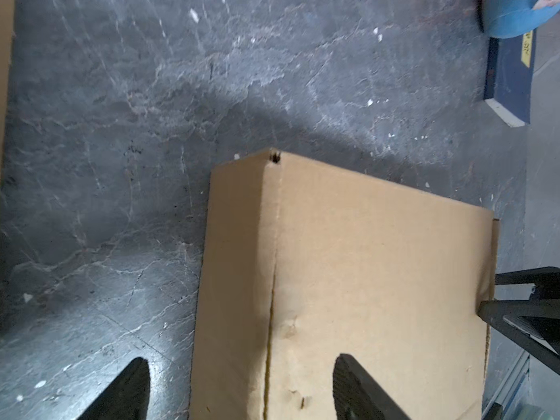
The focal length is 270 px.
Input: What direction, left or right, puts the gripper in line with the plush doll at pixel (x=515, y=12)?
[a] left [b] right
Output: [b]
Input: Which way and how far, horizontally and vertically, to line the fingers up with the cardboard at pixel (x=346, y=262)?
[a] left 5 centimeters, then up 1 centimeter [b] right 5 centimeters, then up 1 centimeter
Output: [b]
Input: How far does the hand have to reach forward to get level with the plush doll at pixel (x=515, y=12)?
[a] 29 centimeters [b] 19 centimeters
Output: [a]
